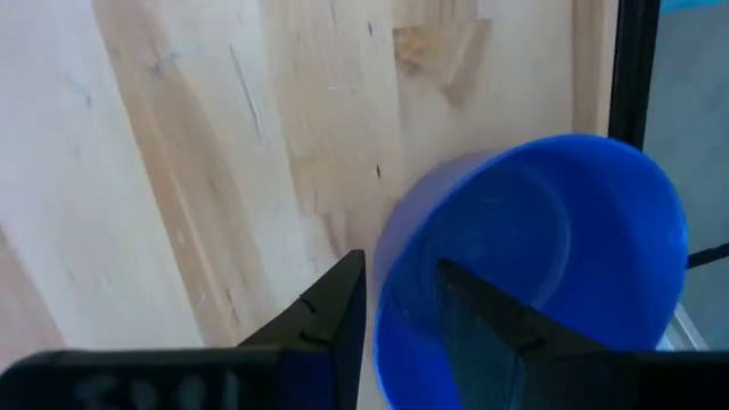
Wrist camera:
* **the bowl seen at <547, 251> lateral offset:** 0.07 m to the right
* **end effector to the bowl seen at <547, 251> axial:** 0.05 m
